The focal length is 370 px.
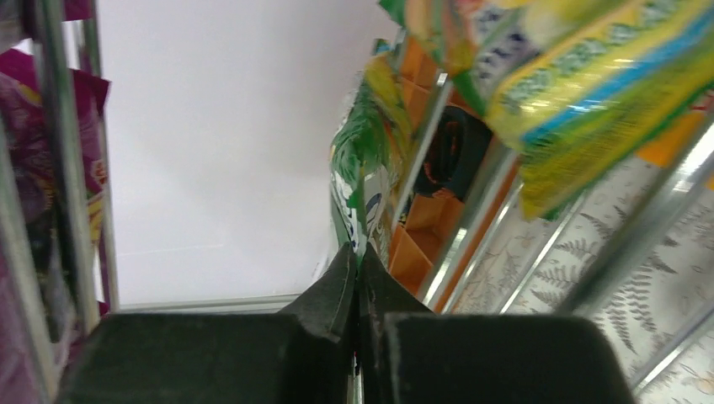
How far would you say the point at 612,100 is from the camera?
0.279 feet

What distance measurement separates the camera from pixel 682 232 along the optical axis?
0.244 meters

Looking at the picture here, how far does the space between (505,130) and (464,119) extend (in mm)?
251

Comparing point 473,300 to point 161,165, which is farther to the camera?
point 161,165

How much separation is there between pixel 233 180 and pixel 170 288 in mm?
345

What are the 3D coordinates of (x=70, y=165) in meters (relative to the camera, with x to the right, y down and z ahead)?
(-0.117, -0.017, 0.146)

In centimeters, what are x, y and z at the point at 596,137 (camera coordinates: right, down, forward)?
(6.0, -1.8, 9.2)

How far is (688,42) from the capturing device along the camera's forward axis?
73 millimetres

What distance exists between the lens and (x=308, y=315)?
77 mm

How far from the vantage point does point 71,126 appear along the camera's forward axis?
0.139 meters

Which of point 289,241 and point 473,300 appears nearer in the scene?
point 473,300

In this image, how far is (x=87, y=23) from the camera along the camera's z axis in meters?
0.166

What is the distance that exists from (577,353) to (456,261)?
0.375 m

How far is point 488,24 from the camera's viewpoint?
0.110 metres

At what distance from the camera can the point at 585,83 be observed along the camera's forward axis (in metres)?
0.086

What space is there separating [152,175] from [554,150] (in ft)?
2.039

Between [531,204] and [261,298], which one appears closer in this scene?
[531,204]
